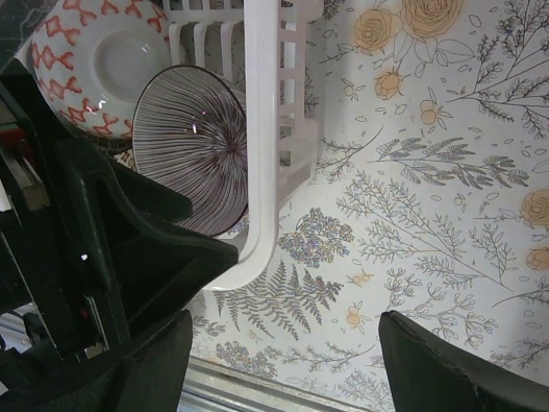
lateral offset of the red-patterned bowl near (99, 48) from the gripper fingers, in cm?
12.6 centimetres to the left
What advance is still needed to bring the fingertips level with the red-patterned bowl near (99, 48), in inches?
roughly 7.8 inches
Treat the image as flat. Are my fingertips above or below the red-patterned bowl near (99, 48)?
below
